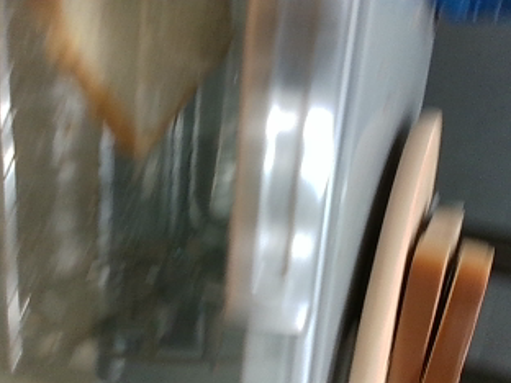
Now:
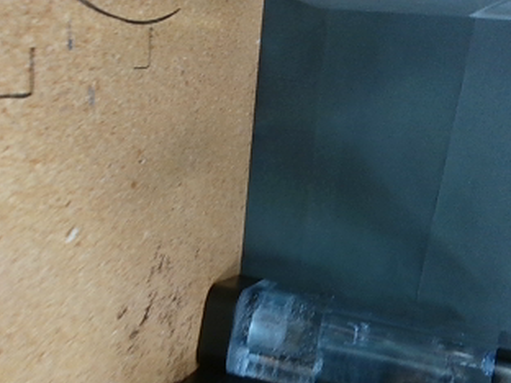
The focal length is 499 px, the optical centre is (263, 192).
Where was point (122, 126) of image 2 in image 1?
out of view
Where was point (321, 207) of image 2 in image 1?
out of view
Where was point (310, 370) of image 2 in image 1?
out of view
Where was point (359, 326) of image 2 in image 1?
out of view
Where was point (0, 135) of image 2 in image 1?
out of view
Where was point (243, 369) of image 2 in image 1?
out of view
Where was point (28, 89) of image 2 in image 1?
out of view
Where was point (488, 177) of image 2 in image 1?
out of view
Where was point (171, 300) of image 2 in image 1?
out of view
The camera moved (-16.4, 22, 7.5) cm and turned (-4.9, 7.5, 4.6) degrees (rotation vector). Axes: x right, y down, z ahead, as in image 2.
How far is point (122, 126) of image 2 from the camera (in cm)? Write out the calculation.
In image 1: out of view, so can't triangulate
Depth by eye ~ 27.7 cm
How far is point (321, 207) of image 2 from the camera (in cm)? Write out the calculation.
In image 1: out of view, so can't triangulate
Depth by eye ~ 53.3 cm
